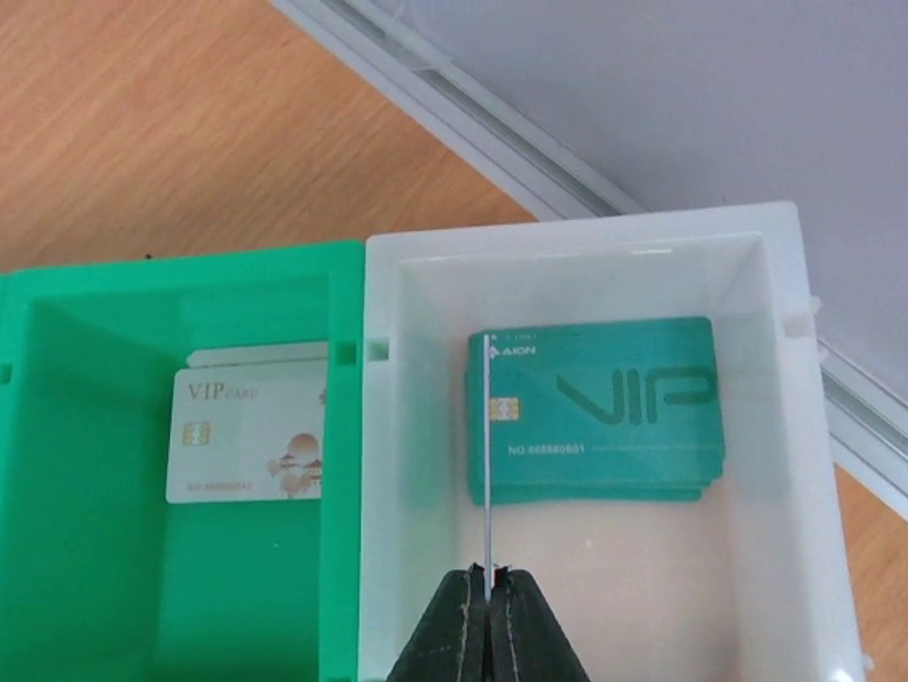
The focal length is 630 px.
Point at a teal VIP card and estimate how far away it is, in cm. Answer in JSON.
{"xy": [603, 410], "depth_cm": 22.5}
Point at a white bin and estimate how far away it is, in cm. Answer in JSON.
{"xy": [706, 613], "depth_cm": 21.8}
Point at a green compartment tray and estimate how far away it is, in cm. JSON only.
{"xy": [154, 634], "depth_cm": 24.3}
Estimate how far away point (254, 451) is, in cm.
24.5
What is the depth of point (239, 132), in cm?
29.5
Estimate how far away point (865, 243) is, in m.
0.20
